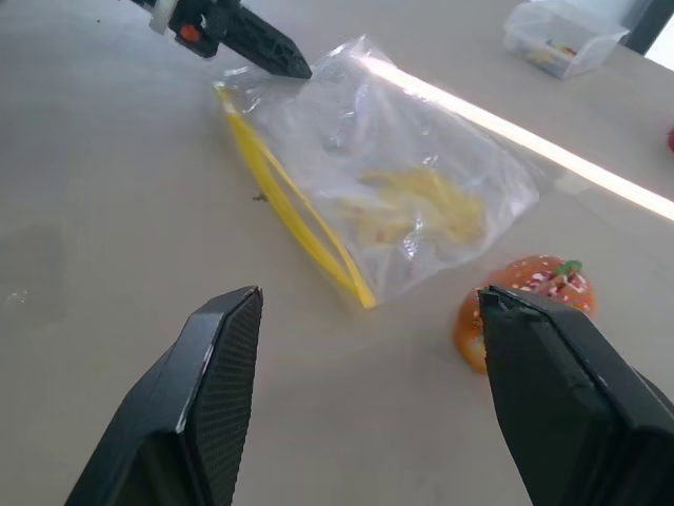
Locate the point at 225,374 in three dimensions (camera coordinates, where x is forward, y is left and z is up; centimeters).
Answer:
(7.1, 1.8, -2.1)

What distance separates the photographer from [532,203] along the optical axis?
0.984 ft

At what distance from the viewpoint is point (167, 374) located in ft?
0.211

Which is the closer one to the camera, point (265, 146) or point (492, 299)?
point (492, 299)

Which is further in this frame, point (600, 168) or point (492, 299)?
point (600, 168)

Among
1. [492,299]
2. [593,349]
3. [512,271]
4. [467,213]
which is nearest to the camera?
[593,349]

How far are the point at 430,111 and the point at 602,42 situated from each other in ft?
0.861

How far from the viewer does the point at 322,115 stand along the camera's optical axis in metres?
0.319

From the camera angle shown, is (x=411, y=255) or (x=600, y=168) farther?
(x=600, y=168)

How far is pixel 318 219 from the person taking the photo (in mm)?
249

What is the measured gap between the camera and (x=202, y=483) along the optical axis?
0.199ft

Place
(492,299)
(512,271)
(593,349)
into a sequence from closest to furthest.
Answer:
(593,349) < (492,299) < (512,271)

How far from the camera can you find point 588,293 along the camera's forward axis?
7.57 inches

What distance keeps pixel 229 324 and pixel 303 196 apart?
19.2 centimetres

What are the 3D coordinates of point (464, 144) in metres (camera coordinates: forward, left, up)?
(0.335, -0.109, 0.090)

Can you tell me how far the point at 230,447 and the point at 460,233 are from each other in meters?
0.221

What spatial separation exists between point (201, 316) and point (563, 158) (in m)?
0.371

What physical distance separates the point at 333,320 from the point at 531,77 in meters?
0.416

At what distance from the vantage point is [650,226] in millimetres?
313

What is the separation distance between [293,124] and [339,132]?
3.5 cm

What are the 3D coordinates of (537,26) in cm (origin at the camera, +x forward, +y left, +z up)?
(50.7, -25.9, 28.7)

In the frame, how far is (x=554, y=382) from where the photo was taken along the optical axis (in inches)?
2.59

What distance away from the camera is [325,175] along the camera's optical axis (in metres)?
0.277
